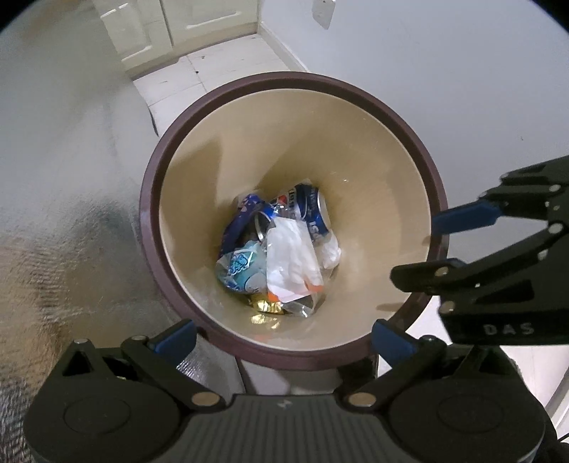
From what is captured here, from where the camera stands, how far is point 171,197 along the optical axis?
197 millimetres

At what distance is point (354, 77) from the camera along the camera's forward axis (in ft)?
1.794

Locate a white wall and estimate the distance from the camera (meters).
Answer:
(426, 89), 0.382 meters

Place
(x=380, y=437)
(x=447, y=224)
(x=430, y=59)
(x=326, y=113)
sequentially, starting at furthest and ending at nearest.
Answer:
(x=430, y=59)
(x=326, y=113)
(x=447, y=224)
(x=380, y=437)

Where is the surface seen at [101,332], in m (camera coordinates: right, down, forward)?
(-0.132, 0.052, 0.154)

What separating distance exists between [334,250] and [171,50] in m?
0.941

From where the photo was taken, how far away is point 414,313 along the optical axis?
6.82 inches

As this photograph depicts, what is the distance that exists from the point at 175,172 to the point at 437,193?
8.75 inches

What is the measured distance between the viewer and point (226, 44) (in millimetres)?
766

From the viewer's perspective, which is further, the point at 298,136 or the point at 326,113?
the point at 298,136

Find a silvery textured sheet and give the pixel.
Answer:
(53, 249)

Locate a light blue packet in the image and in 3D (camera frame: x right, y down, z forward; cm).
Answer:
[242,267], at (-5.2, 1.0, 32.5)

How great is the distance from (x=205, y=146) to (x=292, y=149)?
12.5 centimetres

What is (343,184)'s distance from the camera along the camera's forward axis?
32.7cm

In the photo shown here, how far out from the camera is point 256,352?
159mm

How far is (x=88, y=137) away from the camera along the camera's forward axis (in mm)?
233

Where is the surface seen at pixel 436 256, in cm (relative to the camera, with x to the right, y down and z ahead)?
(12.5, -0.3, 19.2)

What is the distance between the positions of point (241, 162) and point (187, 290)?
18.4 centimetres

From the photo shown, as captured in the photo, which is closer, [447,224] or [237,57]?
[447,224]

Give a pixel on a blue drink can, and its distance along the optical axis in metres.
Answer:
(313, 210), 0.356 metres

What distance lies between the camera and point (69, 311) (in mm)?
126
